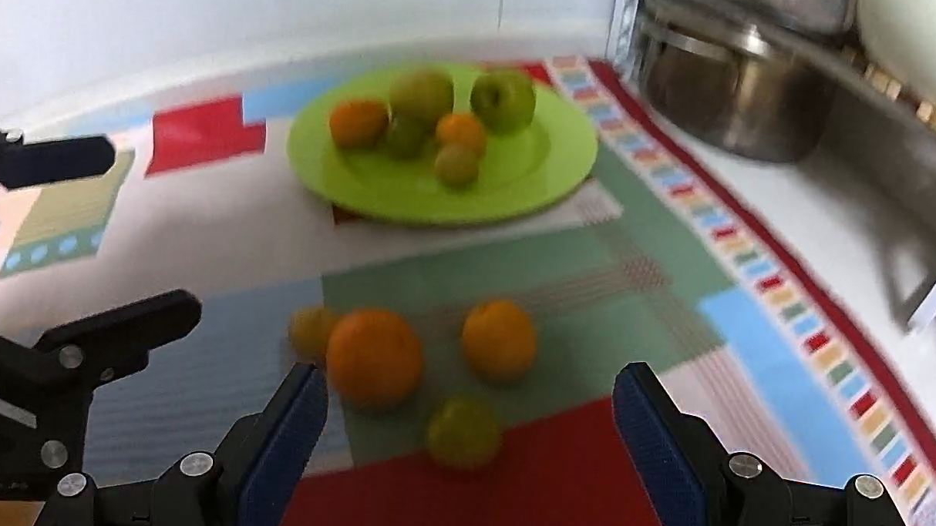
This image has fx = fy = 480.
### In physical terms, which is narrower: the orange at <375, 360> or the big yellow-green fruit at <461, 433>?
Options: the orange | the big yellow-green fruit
the big yellow-green fruit

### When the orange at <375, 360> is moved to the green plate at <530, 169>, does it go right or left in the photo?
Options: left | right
right

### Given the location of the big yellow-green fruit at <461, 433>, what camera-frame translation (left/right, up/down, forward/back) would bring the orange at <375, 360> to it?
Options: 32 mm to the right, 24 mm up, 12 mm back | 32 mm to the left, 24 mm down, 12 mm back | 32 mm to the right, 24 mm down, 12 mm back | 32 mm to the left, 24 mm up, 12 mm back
32 mm to the right, 24 mm down, 12 mm back

